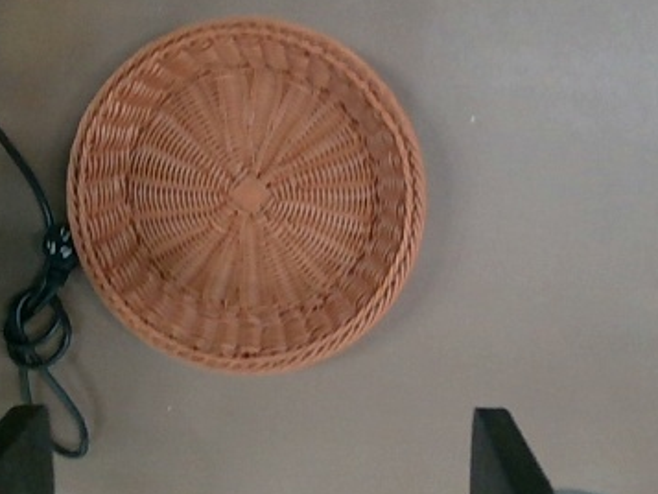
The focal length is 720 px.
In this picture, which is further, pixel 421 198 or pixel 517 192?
pixel 517 192

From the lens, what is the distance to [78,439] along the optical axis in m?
0.690

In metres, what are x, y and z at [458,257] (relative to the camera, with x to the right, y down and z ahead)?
(0.114, 0.008, 0.637)

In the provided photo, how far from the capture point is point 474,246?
2.082 ft

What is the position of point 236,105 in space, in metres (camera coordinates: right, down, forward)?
(-0.078, -0.120, 0.599)

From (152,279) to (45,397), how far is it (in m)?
0.168

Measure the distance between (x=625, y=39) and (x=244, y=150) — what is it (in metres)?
0.335

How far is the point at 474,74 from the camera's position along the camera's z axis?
1.973ft

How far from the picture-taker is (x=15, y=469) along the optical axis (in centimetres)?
13.4

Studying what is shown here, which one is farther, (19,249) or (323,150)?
(19,249)

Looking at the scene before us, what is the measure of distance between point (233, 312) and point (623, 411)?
36.5 cm

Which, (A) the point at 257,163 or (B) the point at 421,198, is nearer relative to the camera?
(B) the point at 421,198

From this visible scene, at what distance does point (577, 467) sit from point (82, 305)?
0.481m

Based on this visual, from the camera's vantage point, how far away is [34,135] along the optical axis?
0.627m

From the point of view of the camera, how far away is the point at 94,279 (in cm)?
59.6

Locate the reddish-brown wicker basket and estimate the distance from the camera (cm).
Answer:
(247,196), 61.6 cm

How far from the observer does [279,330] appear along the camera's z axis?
0.625 metres

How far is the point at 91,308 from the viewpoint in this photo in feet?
2.167
